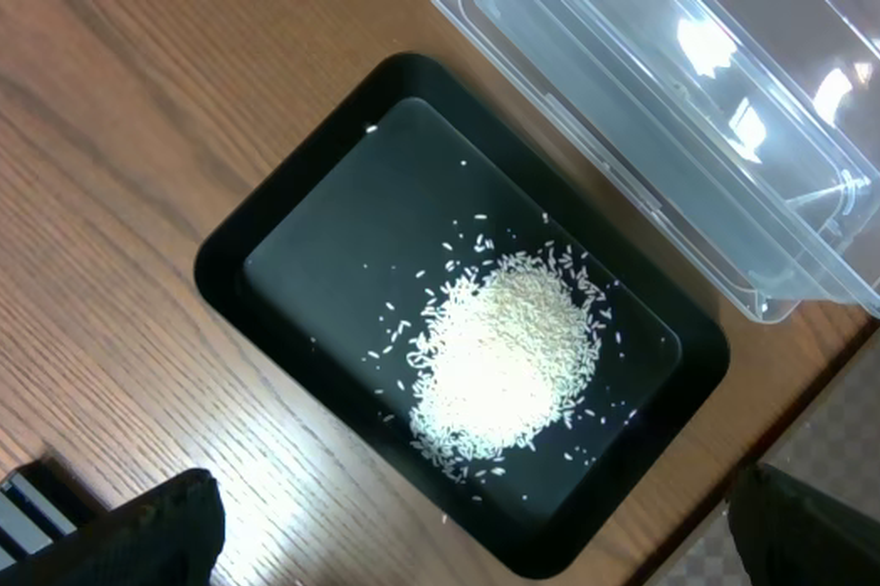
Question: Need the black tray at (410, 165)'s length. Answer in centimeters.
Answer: 29.5 cm

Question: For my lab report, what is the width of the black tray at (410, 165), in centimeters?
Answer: 20.5 cm

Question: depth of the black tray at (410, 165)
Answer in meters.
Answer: 0.348 m

